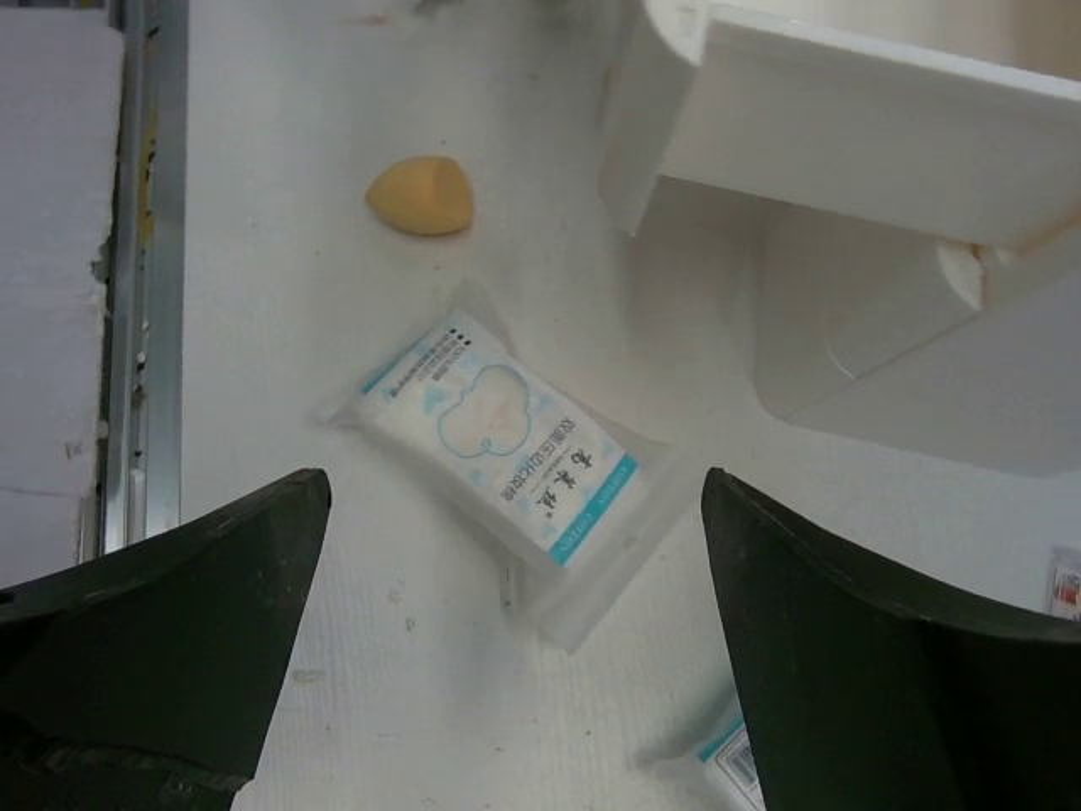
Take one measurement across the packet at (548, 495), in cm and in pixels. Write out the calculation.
True size ~ 15.6 cm
Endpoints: (387, 365), (637, 568)
Size in the image = sqrt((637 - 387)**2 + (568 - 365)**2) = 322 px
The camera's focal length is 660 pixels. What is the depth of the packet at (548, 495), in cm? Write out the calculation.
Distance from the camera = focal length * true size / size in the image = 660 * 15.6 / 322 = 32.0 cm
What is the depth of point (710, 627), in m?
0.338
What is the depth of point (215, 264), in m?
0.353
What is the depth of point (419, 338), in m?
0.358
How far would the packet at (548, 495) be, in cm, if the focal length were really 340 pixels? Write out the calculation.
Distance from the camera = focal length * true size / size in the image = 340 * 15.6 / 322 = 16.5 cm
